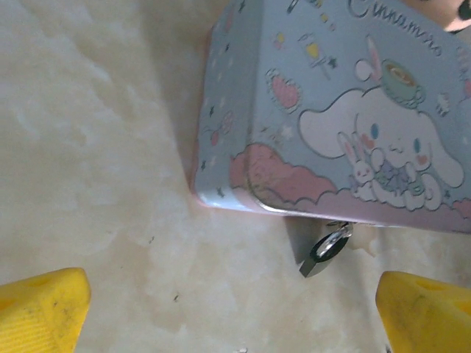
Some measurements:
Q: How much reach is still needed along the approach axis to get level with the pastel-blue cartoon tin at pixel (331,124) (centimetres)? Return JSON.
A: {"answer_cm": 6.1}
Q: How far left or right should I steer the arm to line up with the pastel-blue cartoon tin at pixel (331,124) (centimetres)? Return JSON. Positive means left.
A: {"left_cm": -4.2}
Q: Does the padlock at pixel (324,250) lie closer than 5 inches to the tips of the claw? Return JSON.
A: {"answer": true}
